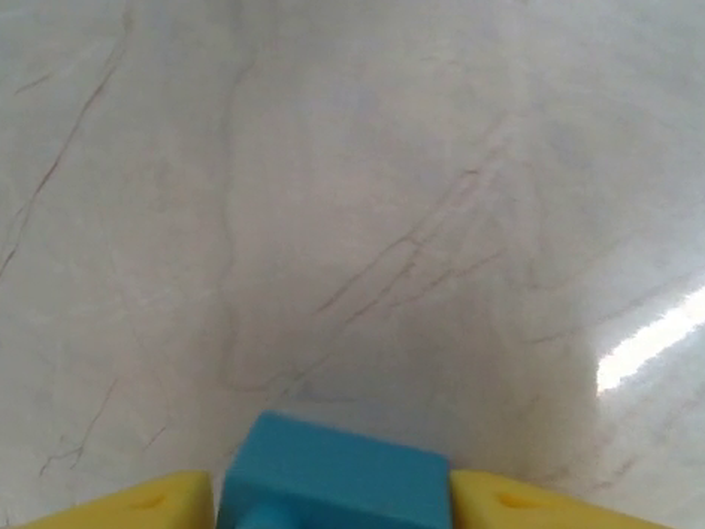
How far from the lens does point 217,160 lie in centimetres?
8.8

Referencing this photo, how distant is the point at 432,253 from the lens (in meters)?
0.088

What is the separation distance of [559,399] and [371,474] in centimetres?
3.1

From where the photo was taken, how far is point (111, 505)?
74mm

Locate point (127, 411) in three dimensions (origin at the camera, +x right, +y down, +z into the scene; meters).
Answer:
(-0.039, 0.026, 0.099)

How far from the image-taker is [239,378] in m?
0.095

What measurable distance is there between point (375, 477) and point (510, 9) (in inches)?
2.60

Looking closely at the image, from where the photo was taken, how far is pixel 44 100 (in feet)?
0.294

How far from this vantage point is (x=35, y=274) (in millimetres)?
96

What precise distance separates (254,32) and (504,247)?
0.047 meters

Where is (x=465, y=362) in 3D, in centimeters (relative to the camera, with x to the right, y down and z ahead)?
(1.7, 1.5, 9.1)

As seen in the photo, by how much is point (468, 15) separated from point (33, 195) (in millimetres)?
72

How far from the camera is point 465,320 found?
89 millimetres

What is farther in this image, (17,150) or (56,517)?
(17,150)

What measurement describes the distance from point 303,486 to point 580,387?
0.044 meters

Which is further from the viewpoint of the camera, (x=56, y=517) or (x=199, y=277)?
(x=199, y=277)

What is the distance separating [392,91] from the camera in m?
0.084

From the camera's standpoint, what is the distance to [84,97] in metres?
0.089

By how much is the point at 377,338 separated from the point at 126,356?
4.3cm

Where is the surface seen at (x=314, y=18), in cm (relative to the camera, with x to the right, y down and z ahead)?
(-0.5, -3.4, 8.3)
